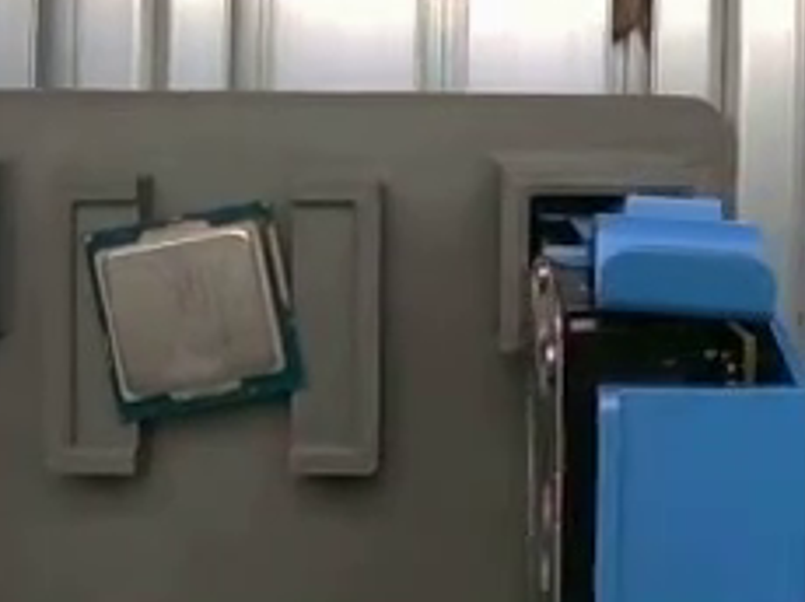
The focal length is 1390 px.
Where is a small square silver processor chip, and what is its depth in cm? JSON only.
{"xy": [187, 292], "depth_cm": 26.9}
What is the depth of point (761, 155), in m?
0.295
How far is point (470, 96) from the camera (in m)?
0.286
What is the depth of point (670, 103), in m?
0.287
